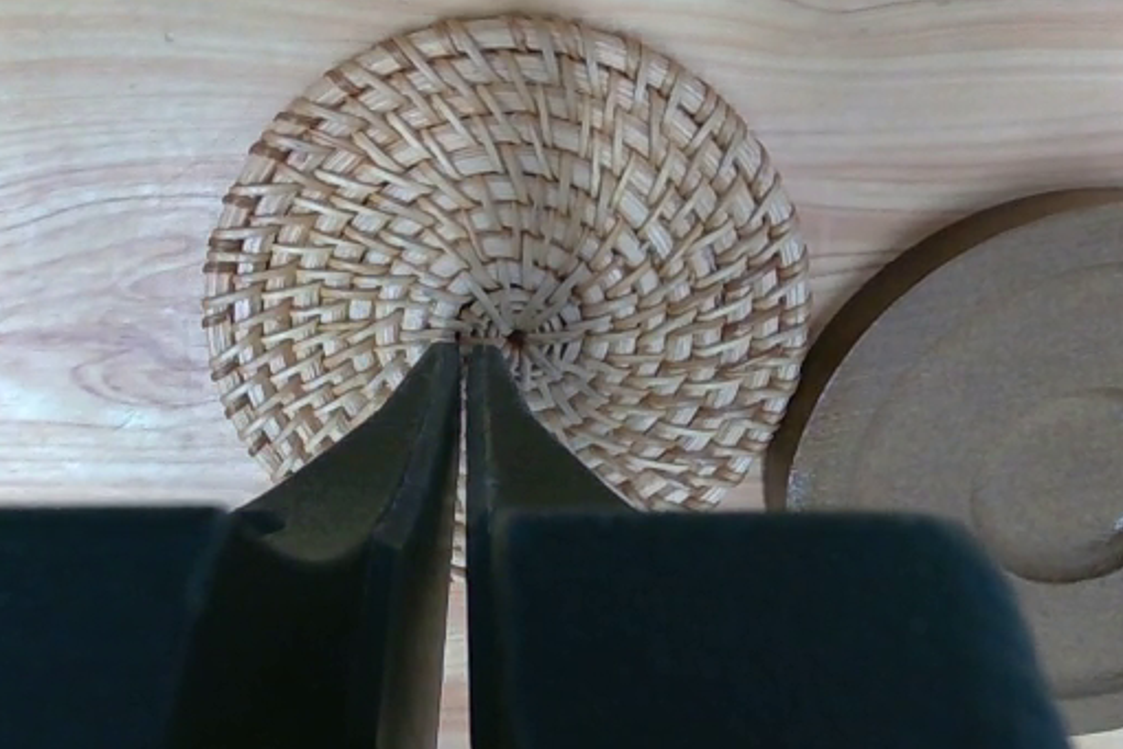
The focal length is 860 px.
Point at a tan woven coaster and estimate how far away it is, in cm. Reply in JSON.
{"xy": [524, 185], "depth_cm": 14.5}
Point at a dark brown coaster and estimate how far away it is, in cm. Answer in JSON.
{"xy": [1014, 381], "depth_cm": 15.2}
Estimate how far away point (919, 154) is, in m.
0.148
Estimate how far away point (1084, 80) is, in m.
0.145
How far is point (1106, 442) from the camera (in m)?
0.157
